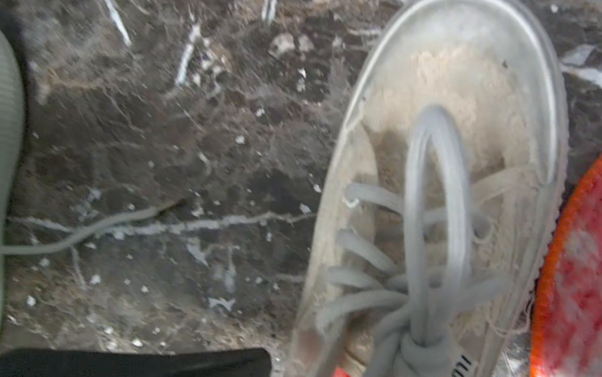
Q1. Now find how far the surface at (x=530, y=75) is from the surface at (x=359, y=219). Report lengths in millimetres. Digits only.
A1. 82

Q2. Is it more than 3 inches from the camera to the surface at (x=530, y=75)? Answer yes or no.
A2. Yes

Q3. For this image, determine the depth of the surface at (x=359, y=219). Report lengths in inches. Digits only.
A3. 5.4

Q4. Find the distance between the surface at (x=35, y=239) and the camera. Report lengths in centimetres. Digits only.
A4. 30.0

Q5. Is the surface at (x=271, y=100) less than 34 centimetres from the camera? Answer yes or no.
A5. Yes

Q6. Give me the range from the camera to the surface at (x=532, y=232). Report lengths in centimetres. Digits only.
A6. 11.8

